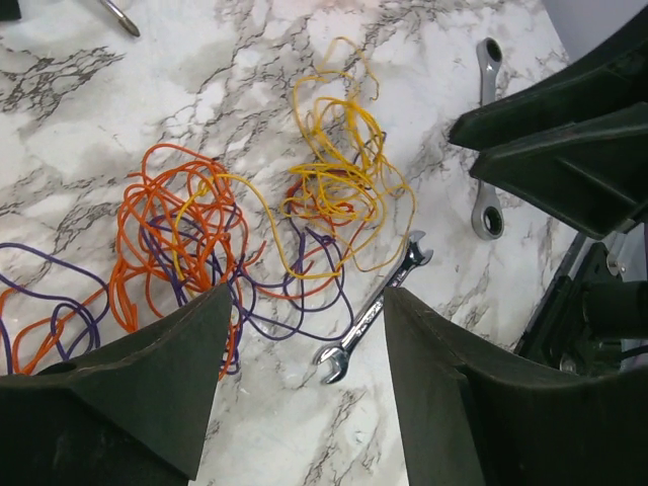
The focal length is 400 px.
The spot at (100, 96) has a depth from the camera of 8.8 inches.
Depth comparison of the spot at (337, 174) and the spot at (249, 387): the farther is the spot at (337, 174).
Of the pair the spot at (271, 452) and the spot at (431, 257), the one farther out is the spot at (431, 257).
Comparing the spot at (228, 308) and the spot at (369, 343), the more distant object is the spot at (369, 343).
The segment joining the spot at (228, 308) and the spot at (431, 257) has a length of 9.3 inches.
